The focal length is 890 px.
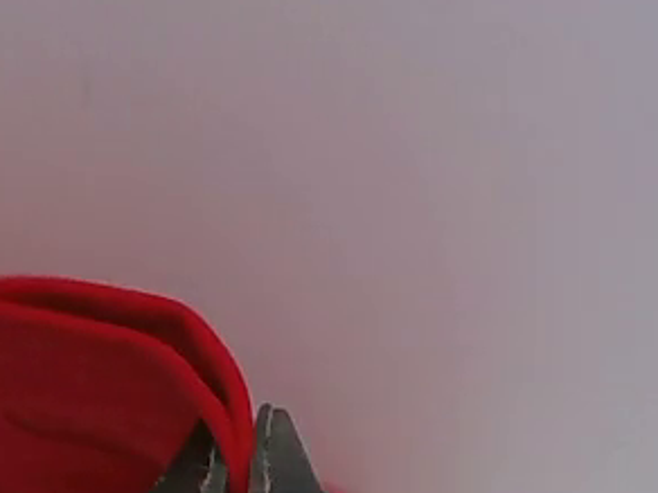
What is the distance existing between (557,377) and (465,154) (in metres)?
0.100

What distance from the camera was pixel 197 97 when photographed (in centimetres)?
35.5

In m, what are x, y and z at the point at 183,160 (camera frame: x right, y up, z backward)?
(-0.061, 0.035, -0.373)

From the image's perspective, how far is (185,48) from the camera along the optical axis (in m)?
0.345

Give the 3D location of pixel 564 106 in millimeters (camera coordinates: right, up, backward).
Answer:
(78, 46, -305)

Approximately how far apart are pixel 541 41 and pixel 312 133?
0.091 m

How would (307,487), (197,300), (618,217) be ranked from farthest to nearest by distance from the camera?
(197,300) → (618,217) → (307,487)

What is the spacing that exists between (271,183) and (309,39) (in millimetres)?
63

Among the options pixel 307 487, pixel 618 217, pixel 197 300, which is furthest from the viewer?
pixel 197 300

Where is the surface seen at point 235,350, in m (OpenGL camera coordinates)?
(-0.045, -0.050, -0.421)

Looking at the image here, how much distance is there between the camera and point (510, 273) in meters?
0.341

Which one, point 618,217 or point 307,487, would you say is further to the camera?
point 618,217

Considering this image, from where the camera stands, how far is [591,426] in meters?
0.362

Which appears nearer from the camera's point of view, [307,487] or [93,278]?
[307,487]

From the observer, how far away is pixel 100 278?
0.431 metres

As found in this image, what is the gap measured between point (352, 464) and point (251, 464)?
0.329m

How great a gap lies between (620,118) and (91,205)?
9.13 inches

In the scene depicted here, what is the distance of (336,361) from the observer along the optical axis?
0.400 metres

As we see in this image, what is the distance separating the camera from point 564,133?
0.309m

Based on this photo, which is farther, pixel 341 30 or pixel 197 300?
pixel 197 300

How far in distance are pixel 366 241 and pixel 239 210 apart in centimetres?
5.6

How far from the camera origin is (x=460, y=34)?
0.307m

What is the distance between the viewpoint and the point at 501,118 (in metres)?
0.314
